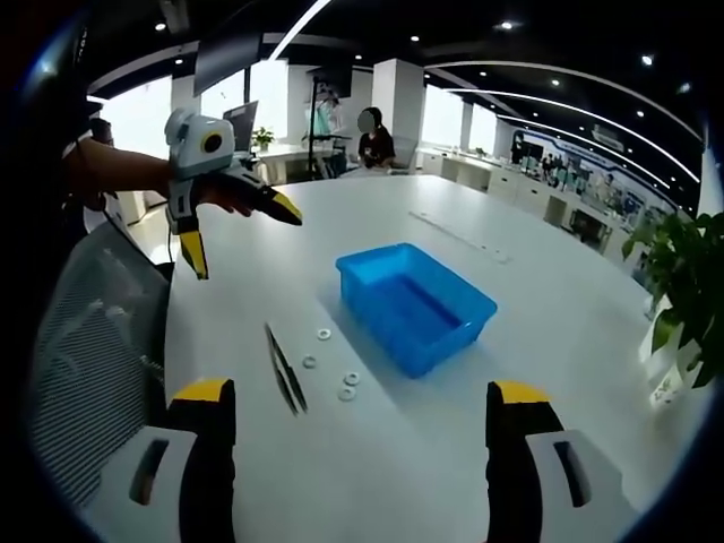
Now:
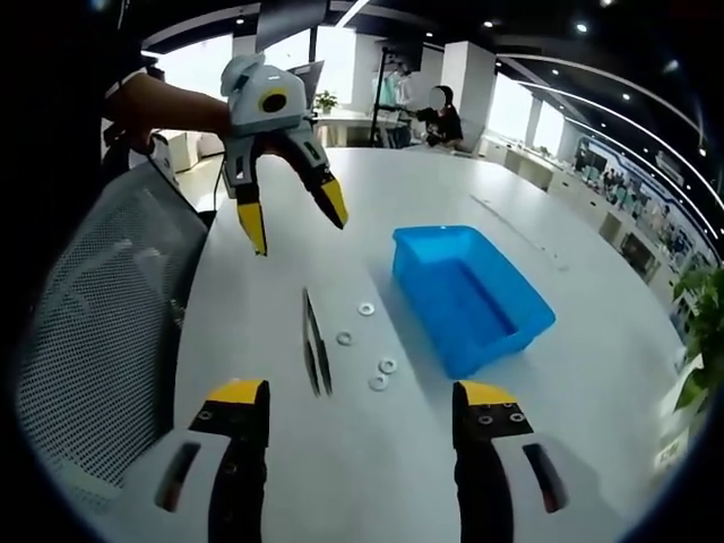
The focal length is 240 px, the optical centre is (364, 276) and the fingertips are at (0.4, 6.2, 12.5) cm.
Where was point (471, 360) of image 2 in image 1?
[425, 359]
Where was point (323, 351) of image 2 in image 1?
[293, 376]
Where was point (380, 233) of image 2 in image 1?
[326, 264]
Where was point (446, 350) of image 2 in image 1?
[401, 355]
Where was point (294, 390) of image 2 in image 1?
[274, 413]
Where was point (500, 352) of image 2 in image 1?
[452, 347]
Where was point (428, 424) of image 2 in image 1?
[399, 424]
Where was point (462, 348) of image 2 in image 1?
[415, 352]
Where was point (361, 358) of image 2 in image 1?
[327, 376]
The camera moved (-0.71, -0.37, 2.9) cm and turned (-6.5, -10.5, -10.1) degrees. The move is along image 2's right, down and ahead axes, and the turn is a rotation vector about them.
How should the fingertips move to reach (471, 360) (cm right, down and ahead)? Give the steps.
Same point in image 1: (425, 359)
Lens distortion: too large to triangulate
Depth by eye: about 15.8 cm
Right of the camera: about 7.9 cm
Down from the camera: about 6.2 cm
Offset = (right, down, depth) - fingertips = (7.9, 6.2, 15.8) - (0.4, 6.2, 12.5) = (7.5, 0.0, 3.3) cm
Between the fingers? no
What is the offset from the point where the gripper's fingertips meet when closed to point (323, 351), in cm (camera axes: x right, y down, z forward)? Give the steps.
Same point in image 1: (293, 376)
Lens distortion: too large to triangulate
Depth by eye: about 20.0 cm
Right of the camera: about -3.6 cm
Down from the camera: about 6.5 cm
Offset = (right, down, depth) - fingertips = (-3.6, 6.5, 20.0) - (0.4, 6.2, 12.5) = (-4.0, 0.3, 7.5) cm
Between the fingers? no
